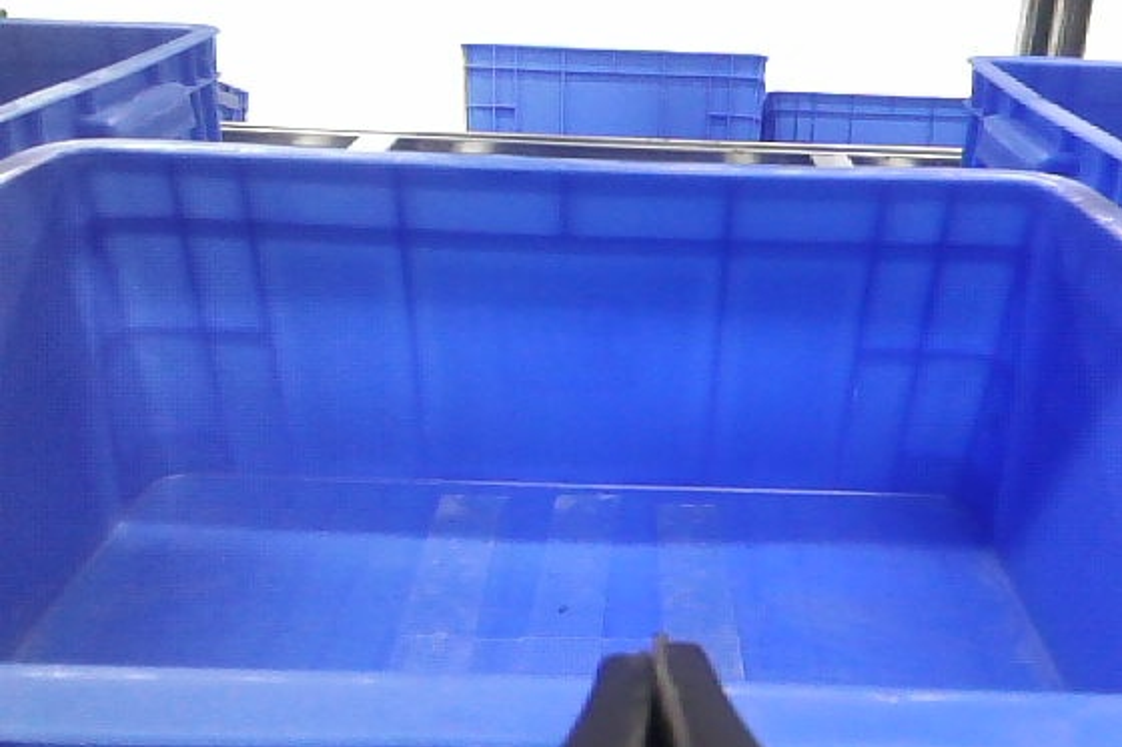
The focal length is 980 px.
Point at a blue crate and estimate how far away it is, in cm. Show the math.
Location: (553, 91)
Opposite edges: (468, 87), (762, 99)
Span in the image = √((762 − 468)² + (99 − 87)²) = 294 px
Real span ≈ 33.8 cm
Distance = focal length × real span / span in the image = 980 × 33.8 / 294 = 112.7 cm
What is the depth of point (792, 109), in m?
1.290
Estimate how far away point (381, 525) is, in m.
0.431
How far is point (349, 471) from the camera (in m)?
0.456
